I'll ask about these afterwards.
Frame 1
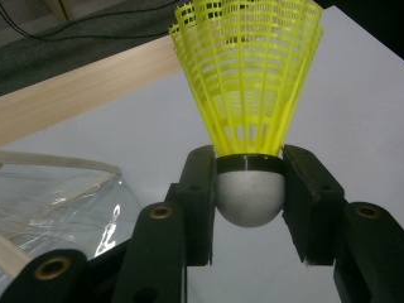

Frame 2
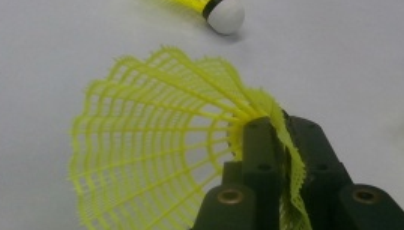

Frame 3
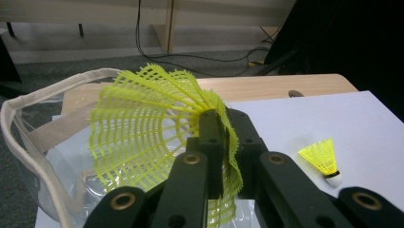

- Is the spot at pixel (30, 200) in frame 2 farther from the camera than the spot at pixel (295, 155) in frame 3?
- no
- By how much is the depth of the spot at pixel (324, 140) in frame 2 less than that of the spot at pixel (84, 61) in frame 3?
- 51.8 inches
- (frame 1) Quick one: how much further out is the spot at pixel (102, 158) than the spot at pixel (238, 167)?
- 10.7 inches
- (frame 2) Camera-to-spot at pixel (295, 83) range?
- 8.7 inches
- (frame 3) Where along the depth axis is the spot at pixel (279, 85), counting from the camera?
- 22.6 inches
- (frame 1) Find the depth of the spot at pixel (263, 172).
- 3.6 inches
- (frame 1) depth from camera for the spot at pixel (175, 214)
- 2.8 inches
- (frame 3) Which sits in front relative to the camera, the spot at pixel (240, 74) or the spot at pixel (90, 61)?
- the spot at pixel (90, 61)
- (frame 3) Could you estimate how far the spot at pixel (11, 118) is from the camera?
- 6.8 inches
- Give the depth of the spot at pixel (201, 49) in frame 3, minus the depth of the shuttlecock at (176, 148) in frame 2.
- 65.0 inches
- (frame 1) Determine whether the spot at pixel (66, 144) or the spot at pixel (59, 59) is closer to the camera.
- the spot at pixel (66, 144)
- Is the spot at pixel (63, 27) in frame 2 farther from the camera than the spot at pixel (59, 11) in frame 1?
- no
